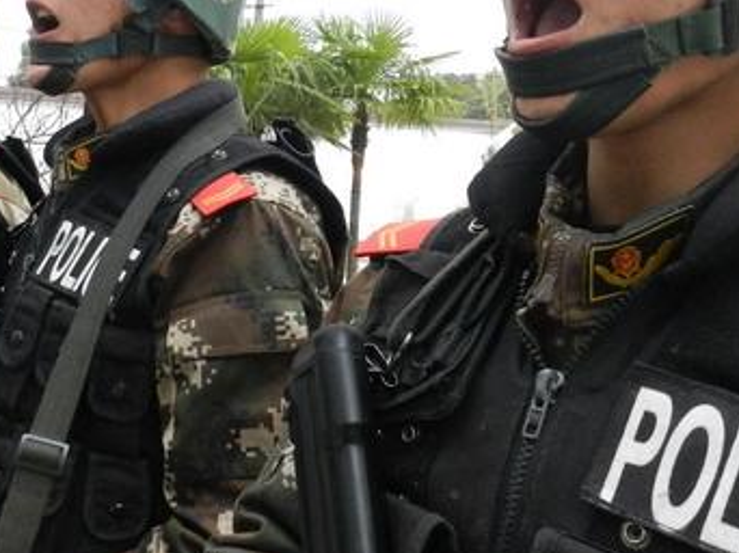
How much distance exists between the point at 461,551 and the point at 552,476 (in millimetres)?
138

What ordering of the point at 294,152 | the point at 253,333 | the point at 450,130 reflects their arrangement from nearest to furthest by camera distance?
1. the point at 253,333
2. the point at 294,152
3. the point at 450,130

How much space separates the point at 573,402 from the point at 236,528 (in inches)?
20.0

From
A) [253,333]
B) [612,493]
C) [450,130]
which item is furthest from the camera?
[450,130]

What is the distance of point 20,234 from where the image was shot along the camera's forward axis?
8.30 ft

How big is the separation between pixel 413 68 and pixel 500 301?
711 centimetres

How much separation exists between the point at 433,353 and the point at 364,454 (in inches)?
6.8

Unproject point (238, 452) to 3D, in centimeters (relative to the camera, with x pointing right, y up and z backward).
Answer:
(-23, -30, -189)

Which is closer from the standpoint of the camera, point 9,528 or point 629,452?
point 629,452

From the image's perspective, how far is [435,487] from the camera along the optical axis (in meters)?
1.29

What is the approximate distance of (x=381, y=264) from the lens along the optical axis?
5.22ft

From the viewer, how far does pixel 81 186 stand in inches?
91.8

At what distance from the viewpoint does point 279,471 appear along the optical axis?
1456mm

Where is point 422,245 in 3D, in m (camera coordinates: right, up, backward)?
(0.07, 0.05, -1.60)

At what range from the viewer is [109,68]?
2.42 metres

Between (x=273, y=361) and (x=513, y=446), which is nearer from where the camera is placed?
(x=513, y=446)

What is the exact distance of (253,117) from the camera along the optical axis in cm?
763

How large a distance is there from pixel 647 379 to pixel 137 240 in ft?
3.83

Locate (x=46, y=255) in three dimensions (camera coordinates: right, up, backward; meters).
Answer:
(-0.68, 0.04, -2.27)

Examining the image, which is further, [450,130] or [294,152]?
[450,130]

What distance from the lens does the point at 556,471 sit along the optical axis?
3.93 feet

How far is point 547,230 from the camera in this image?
4.49 feet

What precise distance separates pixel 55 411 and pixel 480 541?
1.05 m
